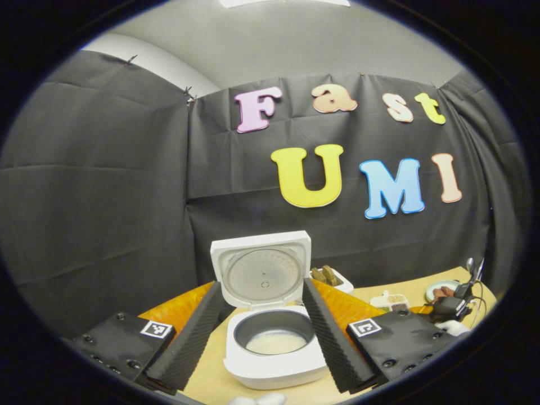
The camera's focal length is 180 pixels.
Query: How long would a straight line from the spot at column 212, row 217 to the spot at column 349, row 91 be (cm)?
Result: 119.4 centimeters
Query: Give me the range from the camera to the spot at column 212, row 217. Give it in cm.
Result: 97.4 centimeters
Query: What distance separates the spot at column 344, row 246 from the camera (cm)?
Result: 83.3 centimeters
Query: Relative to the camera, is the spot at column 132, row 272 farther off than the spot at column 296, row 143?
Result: no
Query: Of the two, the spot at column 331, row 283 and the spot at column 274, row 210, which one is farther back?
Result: the spot at column 274, row 210
